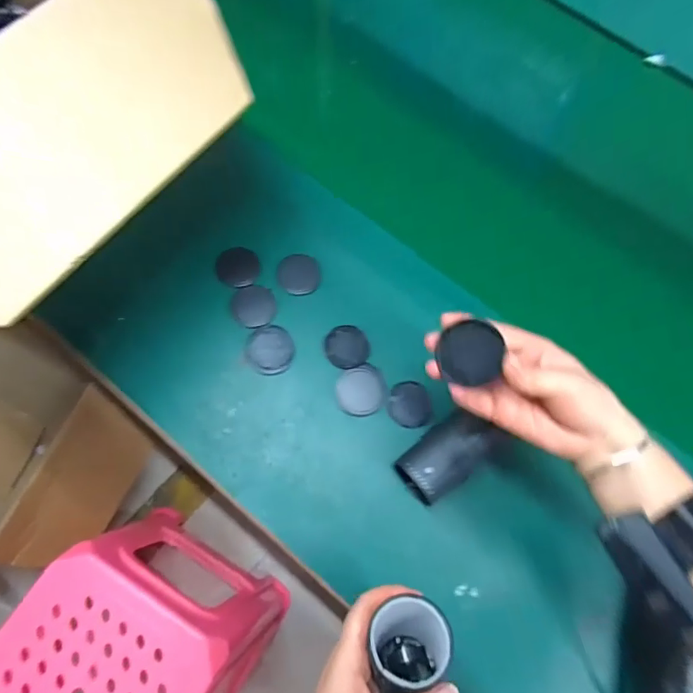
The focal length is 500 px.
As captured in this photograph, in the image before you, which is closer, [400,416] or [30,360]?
[400,416]

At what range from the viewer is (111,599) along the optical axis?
0.71 m

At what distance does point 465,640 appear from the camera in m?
0.47

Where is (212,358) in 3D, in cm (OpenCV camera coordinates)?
(-15.1, 1.3, 56.3)

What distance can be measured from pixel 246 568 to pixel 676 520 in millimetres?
977

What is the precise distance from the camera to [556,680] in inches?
18.56

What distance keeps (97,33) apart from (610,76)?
2.737 feet

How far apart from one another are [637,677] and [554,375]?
0.981ft

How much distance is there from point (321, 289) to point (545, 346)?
0.940 ft

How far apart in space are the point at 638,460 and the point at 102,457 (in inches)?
34.71

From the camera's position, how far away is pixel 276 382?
548mm

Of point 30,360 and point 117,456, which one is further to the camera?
point 30,360

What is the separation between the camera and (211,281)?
0.59 meters

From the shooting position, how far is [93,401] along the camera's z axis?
0.90 m

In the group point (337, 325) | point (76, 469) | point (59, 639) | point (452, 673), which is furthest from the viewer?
point (76, 469)

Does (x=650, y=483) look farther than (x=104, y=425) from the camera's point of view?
No

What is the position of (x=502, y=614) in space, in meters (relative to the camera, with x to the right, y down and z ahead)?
(0.152, 0.261, 0.485)

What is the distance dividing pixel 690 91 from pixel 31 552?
4.366 ft

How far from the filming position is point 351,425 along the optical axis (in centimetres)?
52.7

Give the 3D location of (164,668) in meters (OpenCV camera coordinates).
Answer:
(-0.250, 0.443, 0.686)

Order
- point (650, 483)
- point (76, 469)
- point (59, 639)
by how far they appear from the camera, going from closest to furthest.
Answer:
1. point (650, 483)
2. point (59, 639)
3. point (76, 469)

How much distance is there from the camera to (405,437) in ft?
1.73

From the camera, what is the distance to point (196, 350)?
1.855ft
